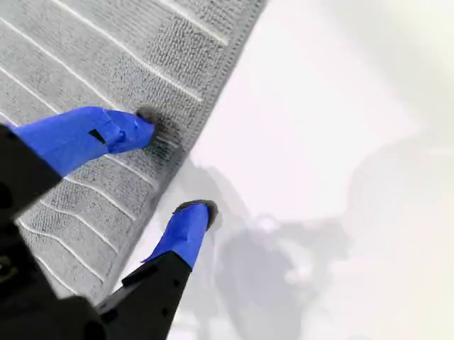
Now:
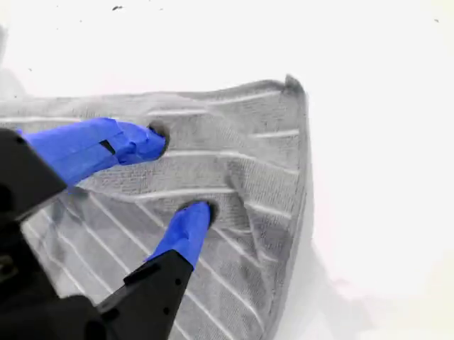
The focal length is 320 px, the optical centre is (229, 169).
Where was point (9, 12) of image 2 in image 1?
out of view
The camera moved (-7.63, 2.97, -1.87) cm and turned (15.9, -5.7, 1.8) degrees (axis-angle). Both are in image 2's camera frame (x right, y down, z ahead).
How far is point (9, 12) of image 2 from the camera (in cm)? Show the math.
Same point in image 1: out of view, so can't triangulate
Depth: about 38.2 cm
